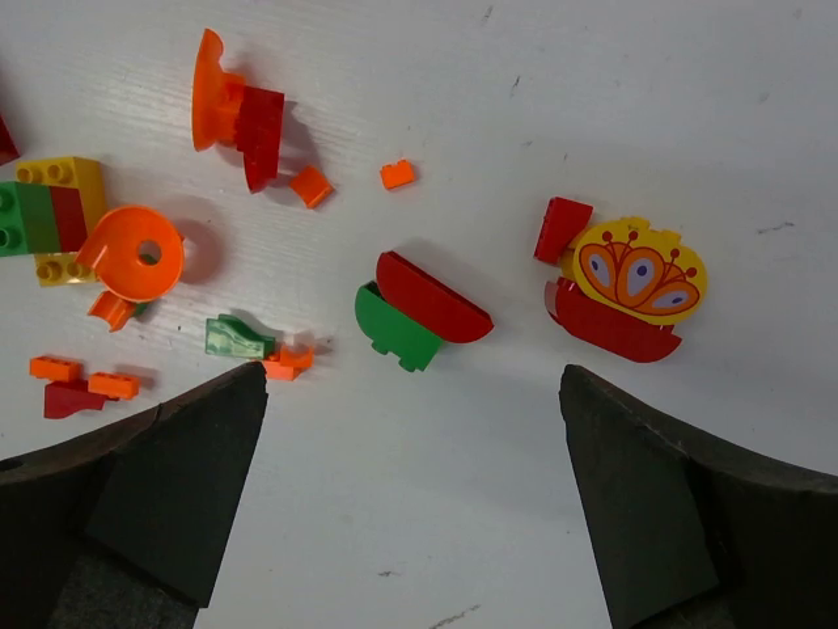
For it to be horizontally centred in the picture, the green brick at x=28, y=219 would have to travel to the right.
Relative to the yellow brick at x=80, y=173, the gripper is on the right.
